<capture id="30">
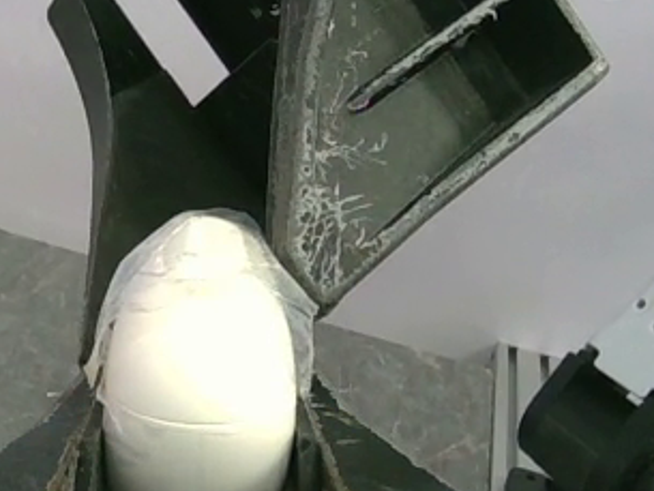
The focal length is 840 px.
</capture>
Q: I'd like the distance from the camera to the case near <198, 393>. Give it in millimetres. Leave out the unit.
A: 103
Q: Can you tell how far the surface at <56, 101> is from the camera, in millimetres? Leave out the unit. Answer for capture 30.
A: 827
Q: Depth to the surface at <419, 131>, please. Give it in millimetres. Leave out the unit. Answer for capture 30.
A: 158
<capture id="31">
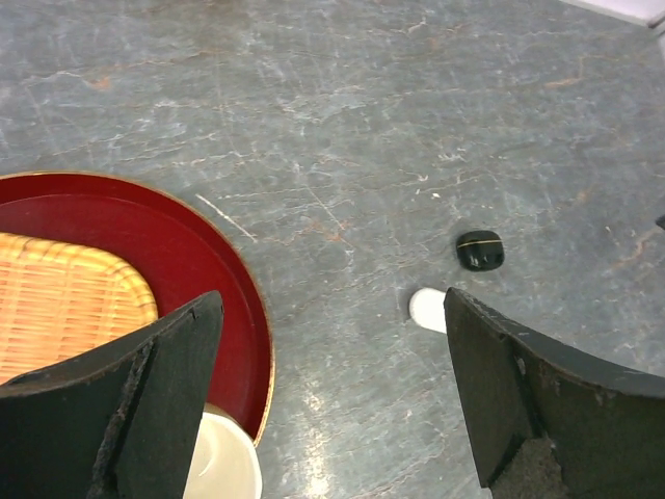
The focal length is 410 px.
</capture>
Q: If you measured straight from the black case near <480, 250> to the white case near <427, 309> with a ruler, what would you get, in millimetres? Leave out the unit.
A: 95
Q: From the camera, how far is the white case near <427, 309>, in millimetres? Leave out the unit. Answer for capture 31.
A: 396
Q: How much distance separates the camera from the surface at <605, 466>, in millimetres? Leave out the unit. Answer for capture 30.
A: 465
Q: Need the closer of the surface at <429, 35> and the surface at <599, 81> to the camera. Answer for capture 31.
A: surface at <429, 35>
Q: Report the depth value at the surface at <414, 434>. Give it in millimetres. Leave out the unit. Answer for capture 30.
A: 668
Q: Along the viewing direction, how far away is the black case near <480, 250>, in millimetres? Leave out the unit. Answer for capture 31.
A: 434
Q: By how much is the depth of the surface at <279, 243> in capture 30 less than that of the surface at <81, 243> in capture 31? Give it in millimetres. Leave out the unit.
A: 196
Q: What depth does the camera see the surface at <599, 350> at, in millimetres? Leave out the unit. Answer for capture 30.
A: 491
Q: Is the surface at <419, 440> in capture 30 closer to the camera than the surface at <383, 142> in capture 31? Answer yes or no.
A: No
